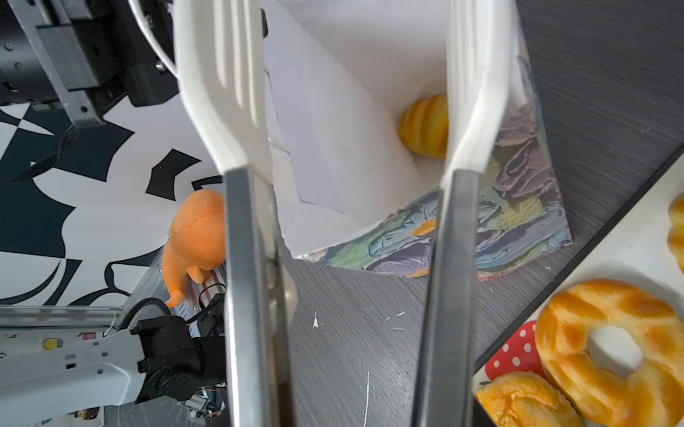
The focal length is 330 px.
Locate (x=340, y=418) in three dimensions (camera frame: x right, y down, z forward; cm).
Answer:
(-0.1, 22.8, 41.4)

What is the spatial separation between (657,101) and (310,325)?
44.8 centimetres

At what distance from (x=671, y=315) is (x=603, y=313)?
4.2cm

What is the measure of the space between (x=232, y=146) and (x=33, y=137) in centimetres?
61.2

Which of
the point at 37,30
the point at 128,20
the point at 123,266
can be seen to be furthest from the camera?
the point at 123,266

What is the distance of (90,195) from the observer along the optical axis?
1.943 ft

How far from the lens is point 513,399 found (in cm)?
28.3

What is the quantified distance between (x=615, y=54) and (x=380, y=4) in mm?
247

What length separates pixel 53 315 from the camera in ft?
2.24

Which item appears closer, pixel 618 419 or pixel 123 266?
pixel 618 419

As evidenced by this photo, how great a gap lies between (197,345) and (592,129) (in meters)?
0.53

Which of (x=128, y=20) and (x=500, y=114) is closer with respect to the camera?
(x=500, y=114)

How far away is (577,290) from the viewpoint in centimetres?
28.1

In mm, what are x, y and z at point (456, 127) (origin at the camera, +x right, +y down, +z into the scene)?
(26, -18, 72)

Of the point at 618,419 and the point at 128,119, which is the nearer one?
the point at 618,419

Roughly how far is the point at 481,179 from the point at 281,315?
49 millimetres

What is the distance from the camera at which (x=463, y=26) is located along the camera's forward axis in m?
0.08

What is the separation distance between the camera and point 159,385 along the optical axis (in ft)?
1.38

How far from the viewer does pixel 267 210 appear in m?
0.07

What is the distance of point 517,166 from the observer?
0.473 feet

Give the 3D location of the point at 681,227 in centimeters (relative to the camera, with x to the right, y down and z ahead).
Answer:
(26.3, 1.0, 24.9)

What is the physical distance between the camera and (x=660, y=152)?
0.929 ft

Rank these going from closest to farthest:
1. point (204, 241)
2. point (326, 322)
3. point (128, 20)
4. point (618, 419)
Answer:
point (128, 20) < point (618, 419) < point (326, 322) < point (204, 241)
